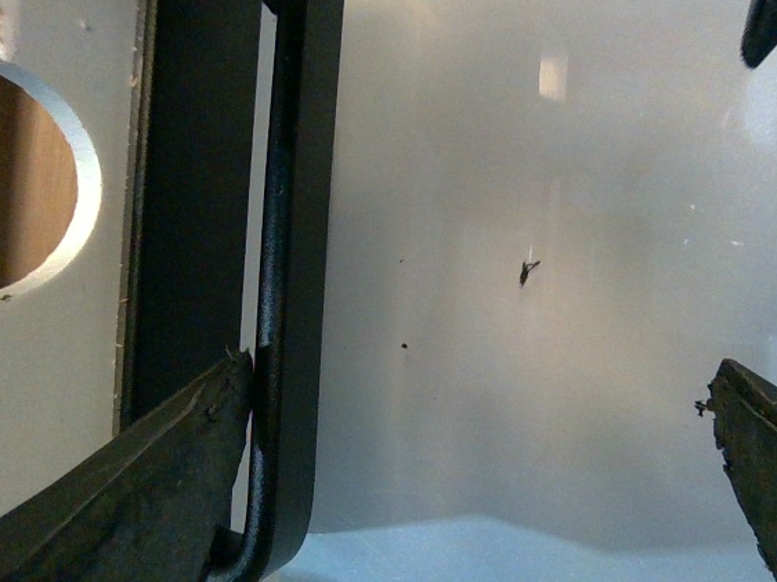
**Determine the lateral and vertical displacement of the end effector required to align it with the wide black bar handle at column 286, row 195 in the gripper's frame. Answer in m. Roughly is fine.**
left 0.03 m / up 0.03 m

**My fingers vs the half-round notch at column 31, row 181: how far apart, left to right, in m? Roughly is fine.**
left 0.16 m

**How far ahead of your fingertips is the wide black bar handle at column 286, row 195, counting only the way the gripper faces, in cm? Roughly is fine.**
~1 cm

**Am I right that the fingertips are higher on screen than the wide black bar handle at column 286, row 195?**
no

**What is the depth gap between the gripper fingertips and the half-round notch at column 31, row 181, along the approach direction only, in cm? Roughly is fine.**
~11 cm

